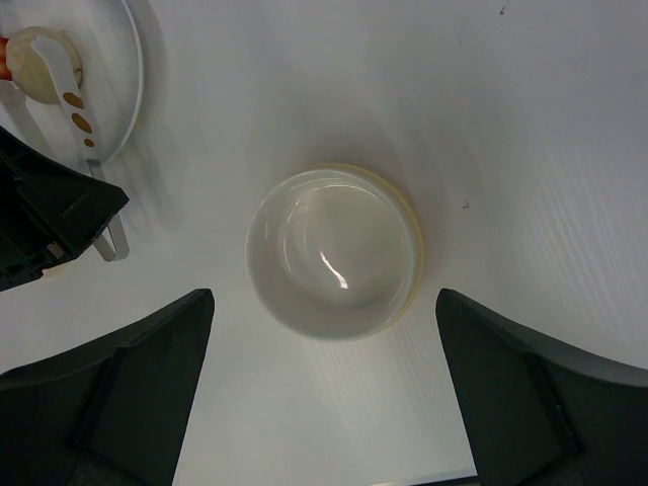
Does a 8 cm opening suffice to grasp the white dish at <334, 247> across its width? no
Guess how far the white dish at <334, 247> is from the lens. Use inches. 11.8 in
